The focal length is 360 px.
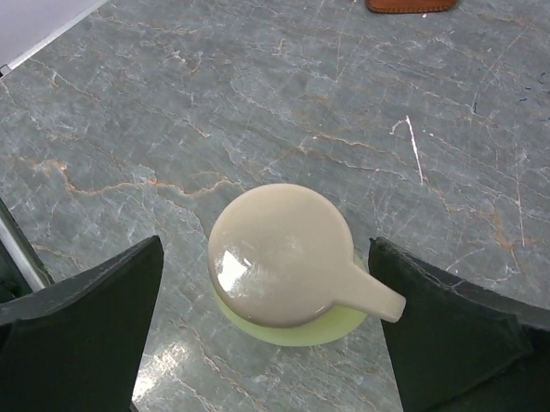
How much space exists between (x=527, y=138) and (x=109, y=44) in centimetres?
42.7

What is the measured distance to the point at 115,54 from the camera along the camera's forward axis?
38.9 centimetres

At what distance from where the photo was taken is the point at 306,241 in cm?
11.5

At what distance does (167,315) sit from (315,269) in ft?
0.707

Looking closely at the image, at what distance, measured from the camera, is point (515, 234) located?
28.9 centimetres

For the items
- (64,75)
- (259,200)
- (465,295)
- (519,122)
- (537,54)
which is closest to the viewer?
(465,295)

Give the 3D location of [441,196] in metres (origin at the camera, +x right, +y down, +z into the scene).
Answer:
(0.140, -0.008, 0.305)

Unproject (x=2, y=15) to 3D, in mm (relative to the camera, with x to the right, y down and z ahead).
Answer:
(-312, -219, 407)

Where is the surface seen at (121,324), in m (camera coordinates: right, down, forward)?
(-0.047, 0.036, 0.109)

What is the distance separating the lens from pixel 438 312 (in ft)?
0.293

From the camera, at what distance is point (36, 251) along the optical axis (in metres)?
0.318

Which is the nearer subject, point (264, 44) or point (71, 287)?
point (71, 287)

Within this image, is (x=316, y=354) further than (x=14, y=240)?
No

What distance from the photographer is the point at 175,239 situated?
311 mm

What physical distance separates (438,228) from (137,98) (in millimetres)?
309

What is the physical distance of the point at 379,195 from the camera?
310 millimetres

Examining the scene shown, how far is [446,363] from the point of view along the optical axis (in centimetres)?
8.5

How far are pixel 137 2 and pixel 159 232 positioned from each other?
0.283 m

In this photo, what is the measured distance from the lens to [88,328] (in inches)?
3.54

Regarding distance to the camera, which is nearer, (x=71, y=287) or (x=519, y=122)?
(x=71, y=287)

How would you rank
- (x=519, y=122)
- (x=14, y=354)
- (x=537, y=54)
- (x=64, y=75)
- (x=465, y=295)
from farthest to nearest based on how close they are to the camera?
(x=64, y=75) → (x=537, y=54) → (x=519, y=122) → (x=465, y=295) → (x=14, y=354)

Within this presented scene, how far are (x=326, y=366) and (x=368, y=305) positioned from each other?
183mm

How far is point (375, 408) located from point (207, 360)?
0.128m
